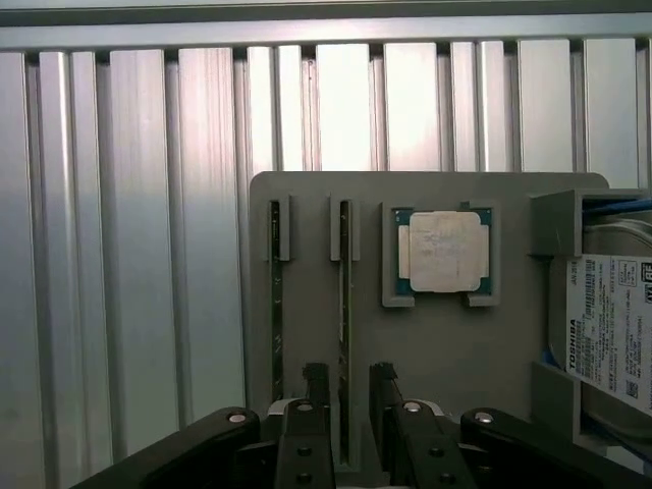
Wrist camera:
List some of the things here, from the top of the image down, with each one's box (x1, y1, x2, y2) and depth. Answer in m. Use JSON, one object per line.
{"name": "gray plastic tray", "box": [244, 172, 607, 473], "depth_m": 0.227}
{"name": "silver hard drive", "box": [548, 211, 652, 445], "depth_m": 0.168}

